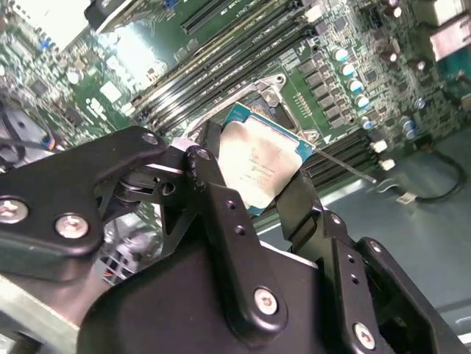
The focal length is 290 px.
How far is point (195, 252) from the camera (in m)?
0.074
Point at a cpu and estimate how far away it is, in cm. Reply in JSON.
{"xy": [259, 164], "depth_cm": 14.4}
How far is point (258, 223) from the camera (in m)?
0.297
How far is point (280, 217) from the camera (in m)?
0.145
